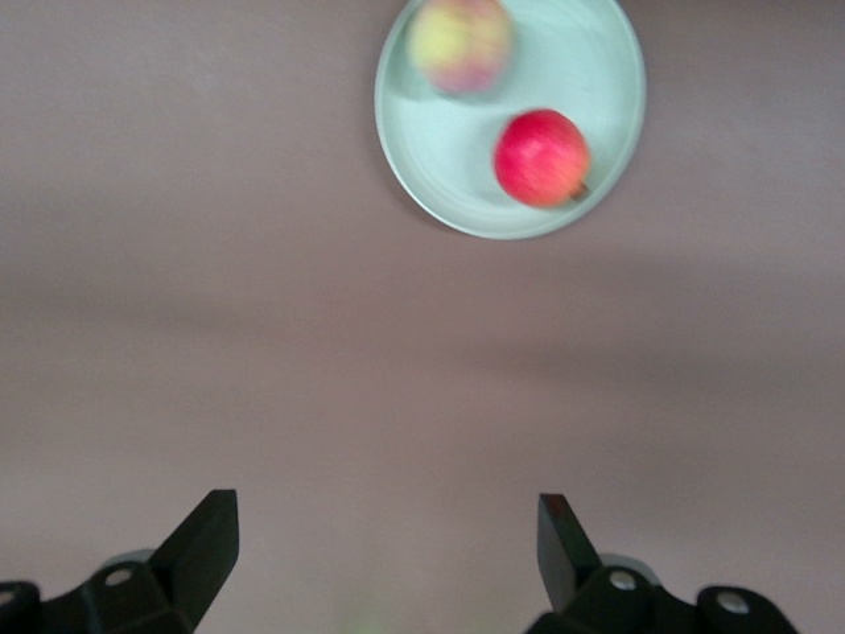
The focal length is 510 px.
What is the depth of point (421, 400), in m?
0.551
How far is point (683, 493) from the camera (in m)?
0.578
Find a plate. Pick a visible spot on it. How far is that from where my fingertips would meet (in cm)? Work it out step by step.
Where the fingertips would meet: at (392, 505), depth ≈ 16.4 cm
Plate: at (576, 62), depth ≈ 44.3 cm
Ahead = object depth - fingertip depth = 44.3 - 16.4 = 27.9 cm
Right of the fingertips ≈ 14.2 cm
Down from the fingertips ≈ -28.3 cm
Total distance = sqrt(ahead^2 + right^2 + down^2) = sqrt(27.9^2 + 14.2^2 + (-28.3)^2) = 42.2 cm
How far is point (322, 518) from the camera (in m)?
0.603
